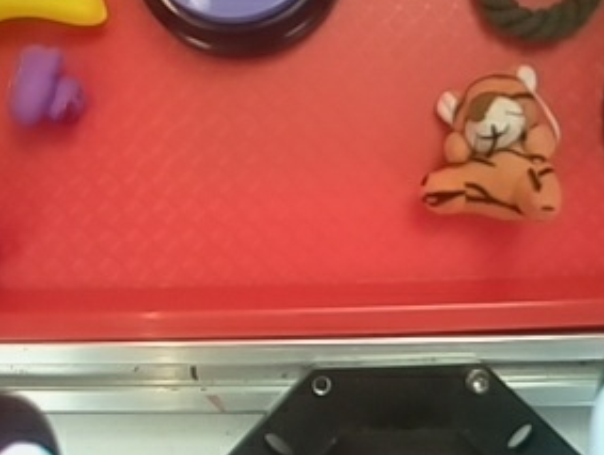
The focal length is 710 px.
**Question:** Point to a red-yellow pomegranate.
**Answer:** There isn't a red-yellow pomegranate in this view.

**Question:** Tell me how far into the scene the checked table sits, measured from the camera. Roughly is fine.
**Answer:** I can't see the checked table here.

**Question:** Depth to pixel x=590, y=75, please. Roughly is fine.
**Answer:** Depth: 28 centimeters.

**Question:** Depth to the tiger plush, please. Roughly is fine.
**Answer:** Estimated at 26 centimeters.

